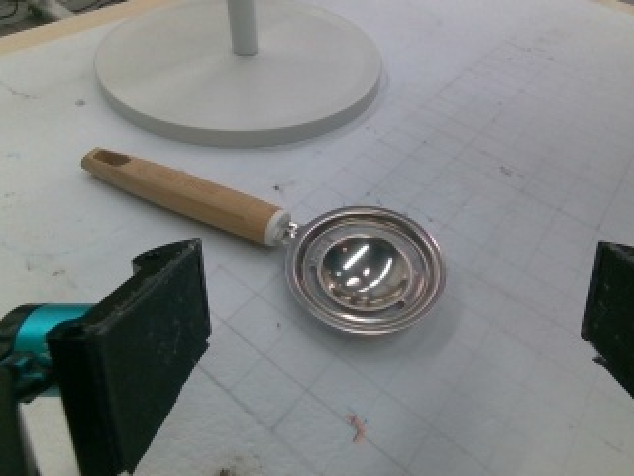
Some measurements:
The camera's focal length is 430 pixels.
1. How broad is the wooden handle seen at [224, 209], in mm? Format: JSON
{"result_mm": 19}
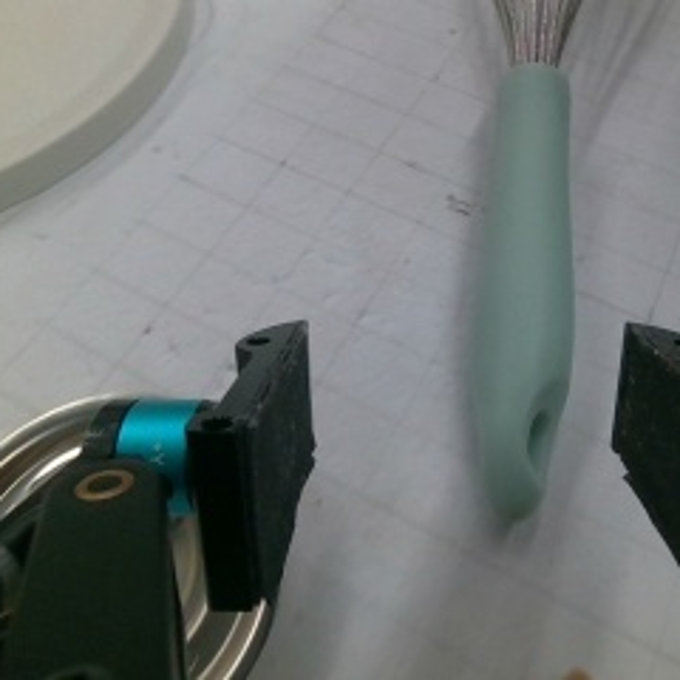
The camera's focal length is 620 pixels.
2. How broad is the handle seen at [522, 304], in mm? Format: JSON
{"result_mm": 23}
